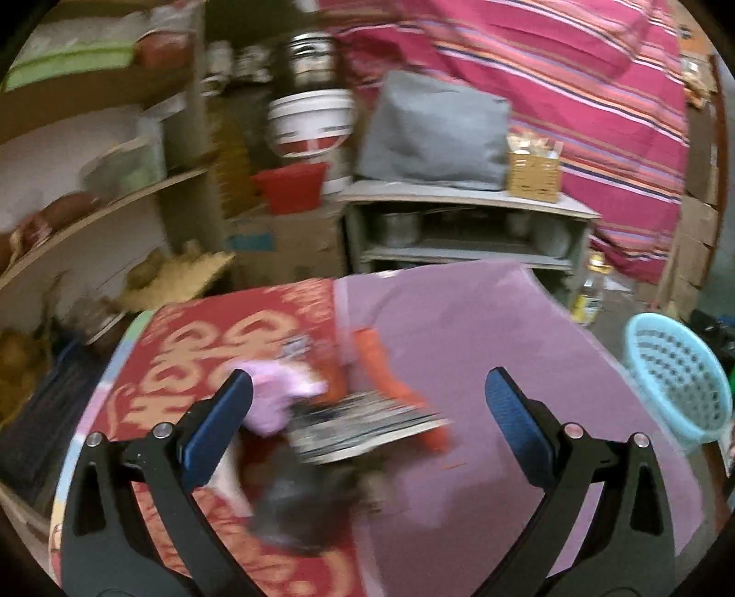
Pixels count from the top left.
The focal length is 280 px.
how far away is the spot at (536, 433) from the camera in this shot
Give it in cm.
6.5
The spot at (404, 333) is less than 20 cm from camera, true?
No.
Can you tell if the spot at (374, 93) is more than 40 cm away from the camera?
Yes.
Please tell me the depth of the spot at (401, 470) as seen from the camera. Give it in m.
0.198
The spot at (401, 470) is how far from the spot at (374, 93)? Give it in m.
1.180
